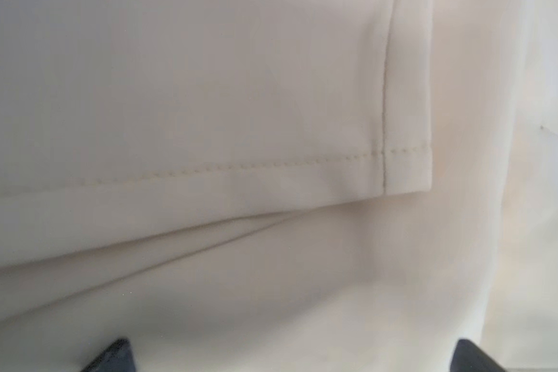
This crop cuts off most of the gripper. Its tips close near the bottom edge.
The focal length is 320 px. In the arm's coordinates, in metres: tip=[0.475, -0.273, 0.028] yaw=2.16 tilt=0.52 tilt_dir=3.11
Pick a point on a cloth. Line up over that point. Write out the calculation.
Cloth: pixel (184, 75)
Going straight down, the gripper lands at: (269, 334)
Offset right in the picture: about -0.027 m
Offset up in the picture: about 0.080 m
Picture right, in the arm's axes = (cos(yaw), sin(yaw)) = (cos(2.16), sin(2.16)) = (-0.556, 0.831)
Picture up, in the arm's axes = (-sin(yaw), cos(yaw)) = (-0.831, -0.556)
Move = offset right * picture right + offset up * picture up = -0.027 * (-0.556, 0.831) + 0.080 * (-0.831, -0.556) = (-0.051, -0.067) m
New position = tip + move = (0.475, -0.273) + (-0.051, -0.067) = (0.424, -0.340) m
Length of the move = sqrt((-0.051)^2 + (-0.067)^2) = 0.084 m
Already lined up (within 0.02 m)? 0.084 >= 0.02, so no
